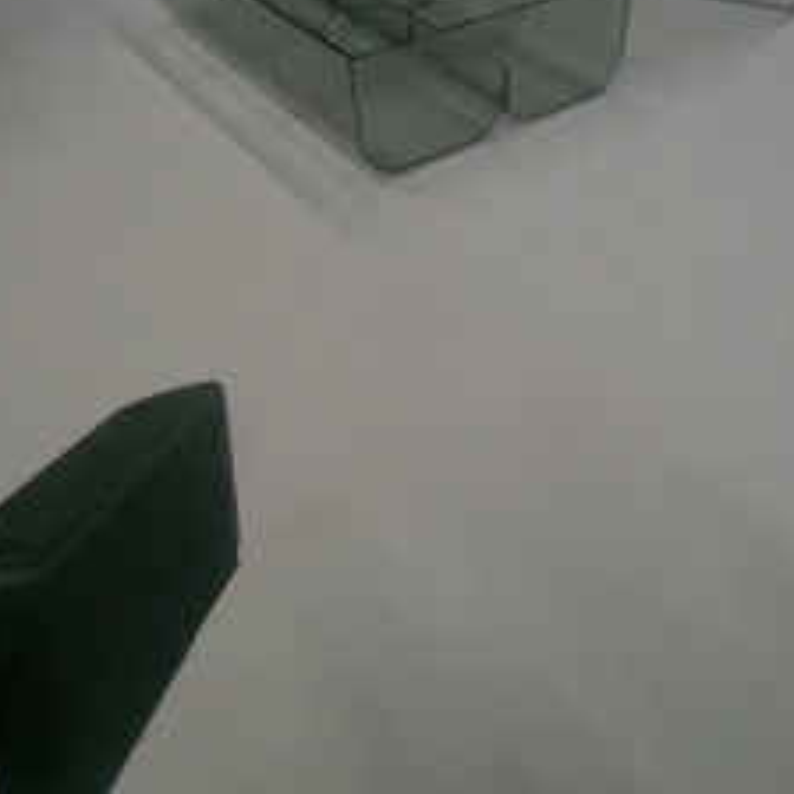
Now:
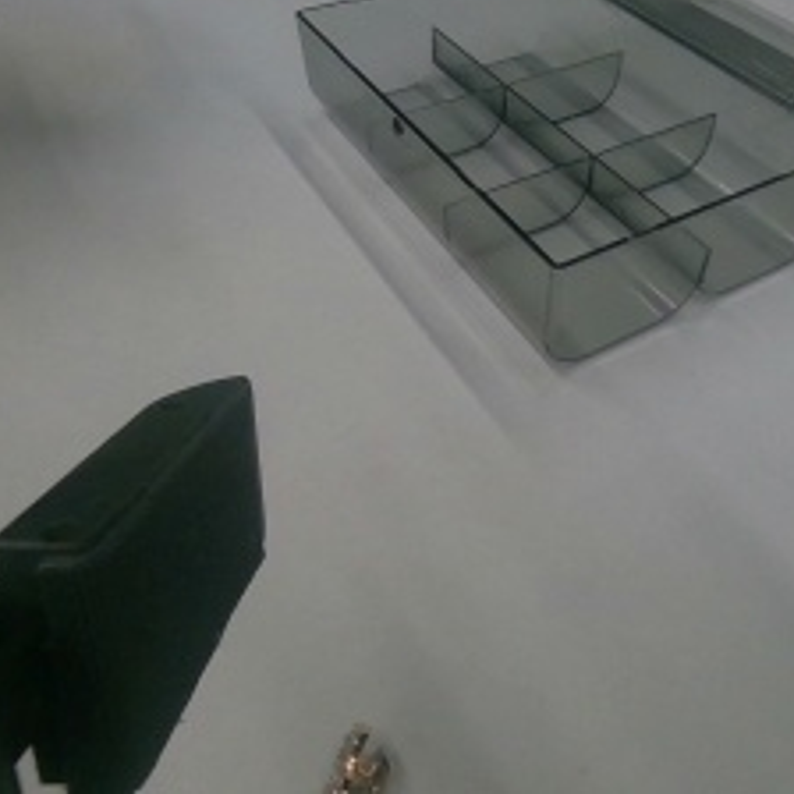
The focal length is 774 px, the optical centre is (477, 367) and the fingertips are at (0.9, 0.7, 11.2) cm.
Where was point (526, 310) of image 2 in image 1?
[346, 130]
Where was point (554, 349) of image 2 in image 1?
[373, 159]
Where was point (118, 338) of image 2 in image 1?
out of view
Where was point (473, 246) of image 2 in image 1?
[310, 100]
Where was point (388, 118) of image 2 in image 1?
out of view
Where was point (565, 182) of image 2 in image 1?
[388, 40]
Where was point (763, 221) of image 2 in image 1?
[559, 61]
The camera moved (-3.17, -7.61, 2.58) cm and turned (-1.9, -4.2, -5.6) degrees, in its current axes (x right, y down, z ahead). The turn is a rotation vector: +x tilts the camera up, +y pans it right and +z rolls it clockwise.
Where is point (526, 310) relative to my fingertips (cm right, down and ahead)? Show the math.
Same point in image 1: (346, 130)
Lens distortion: small
Without the rotation = (346, 130) rotated by (1.9, 4.2, 5.6) degrees = (428, 95)
Disparity in y = 95 - 310 = -215 px
Pixels from centre = 95 - 367 = -272 px
Depth = (focal length × move down - pixels from centre × move ahead) / disparity = (774 × (-7.61) - (-272) × 2.58) / (-215) = (-5890.14 - (-701.76)) / (-215) = -5188.38 / (-215) = 24.1 cm
Right of the camera = (x - centre x) × depth / focal length = (526 - 477) × 24.1 / 774 = 1.5 cm
Down from the camera = (y - centre y) × depth / focal length = (310 - 367) × 24.1 / 774 = -1.8 cm
From the fingertips = (right, down, depth) - fingertips = (1.5, -1.8, 24.1) - (0.9, 0.7, 11.2) = (0.6, -2.5, 12.9) cm
Between the fingers? no
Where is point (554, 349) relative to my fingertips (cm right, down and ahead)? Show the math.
Same point in image 1: (373, 159)
Lens distortion: small
Without the rotation = (373, 159) rotated by (1.9, 4.2, 5.6) degrees = (452, 126)
Disparity in y = 126 - 349 = -223 px
Pixels from centre = 126 - 367 = -241 px
Depth = (focal length × move down - pixels from centre × move ahead) / disparity = (774 × (-7.61) - (-241) × 2.58) / (-223) = (-5890.14 - (-621.78)) / (-223) = -5268.36 / (-223) = 23.6 cm
Right of the camera = (x - centre x) × depth / focal length = (554 - 477) × 23.6 / 774 = 2.3 cm
Down from the camera = (y - centre y) × depth / focal length = (349 - 367) × 23.6 / 774 = -0.5 cm
From the fingertips = (right, down, depth) - fingertips = (2.3, -0.5, 23.6) - (0.9, 0.7, 11.2) = (1.4, -1.2, 12.4) cm
Between the fingers? no
